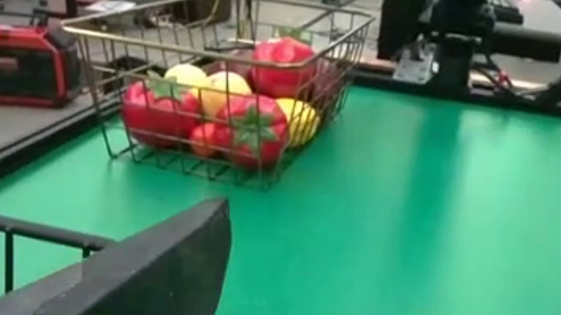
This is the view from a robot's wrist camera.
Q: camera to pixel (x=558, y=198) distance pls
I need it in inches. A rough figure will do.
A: ~18in
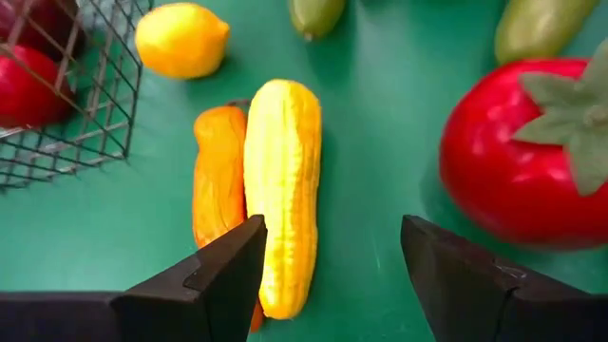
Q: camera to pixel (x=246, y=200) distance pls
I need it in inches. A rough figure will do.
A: ~6in
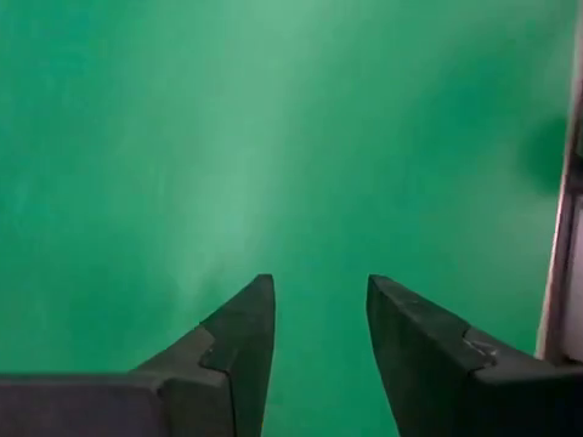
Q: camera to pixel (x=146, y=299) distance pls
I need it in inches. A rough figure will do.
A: ~8in
